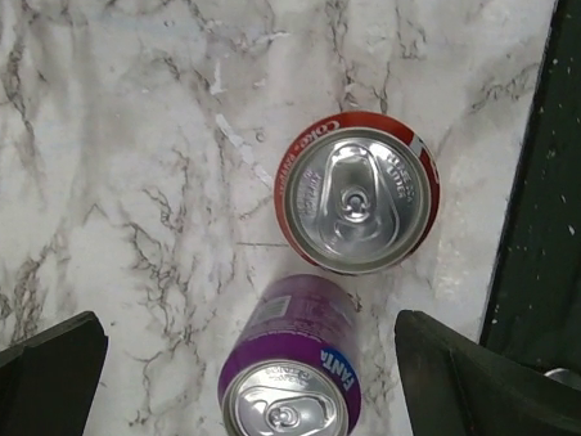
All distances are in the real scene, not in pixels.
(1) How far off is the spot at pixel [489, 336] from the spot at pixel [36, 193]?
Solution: It's about 0.302 m.
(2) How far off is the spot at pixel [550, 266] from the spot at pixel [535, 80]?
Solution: It's about 0.105 m.
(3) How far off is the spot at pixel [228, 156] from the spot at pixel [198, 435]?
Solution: It's about 0.195 m.
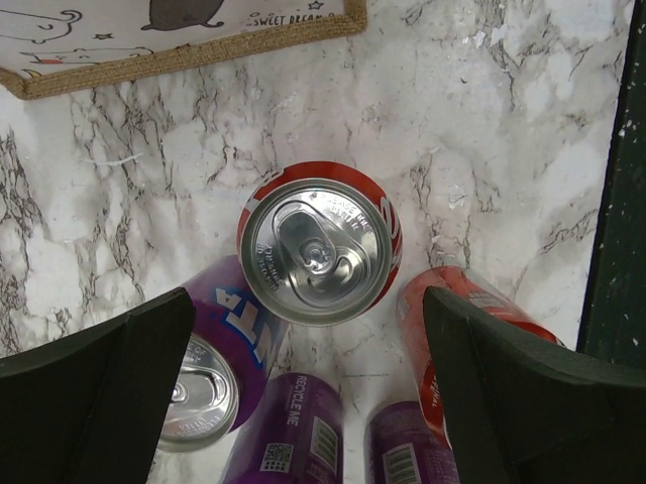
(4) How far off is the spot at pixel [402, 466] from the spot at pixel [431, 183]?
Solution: It's about 0.163 m.
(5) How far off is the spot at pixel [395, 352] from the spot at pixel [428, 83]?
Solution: It's about 0.173 m.
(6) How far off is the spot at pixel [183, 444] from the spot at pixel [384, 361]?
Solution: It's about 0.147 m.
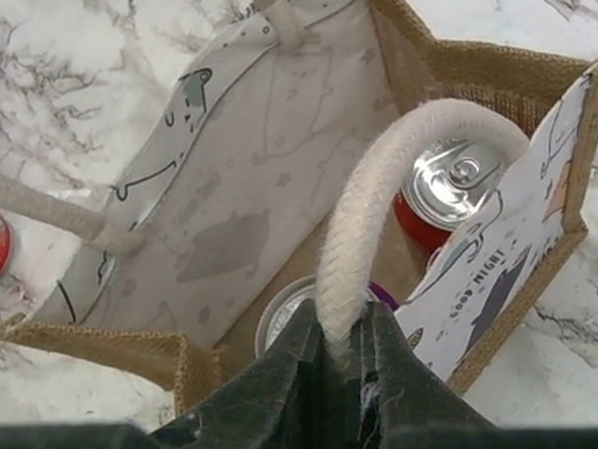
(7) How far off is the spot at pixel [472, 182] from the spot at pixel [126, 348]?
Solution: It's about 0.146 m.
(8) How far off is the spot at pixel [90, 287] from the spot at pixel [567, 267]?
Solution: It's about 0.244 m.
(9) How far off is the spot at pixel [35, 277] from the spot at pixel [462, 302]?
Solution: It's about 0.303 m.
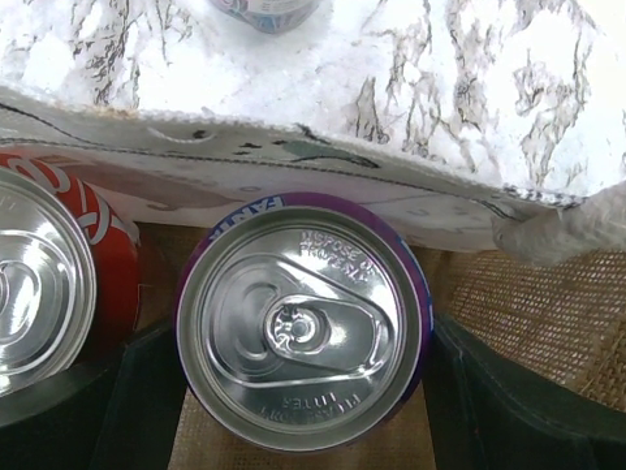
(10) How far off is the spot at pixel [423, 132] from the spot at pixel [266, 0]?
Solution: It's about 0.094 m.
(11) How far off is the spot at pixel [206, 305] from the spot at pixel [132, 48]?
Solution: It's about 0.161 m.
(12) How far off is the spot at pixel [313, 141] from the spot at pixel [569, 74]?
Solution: It's about 0.242 m.
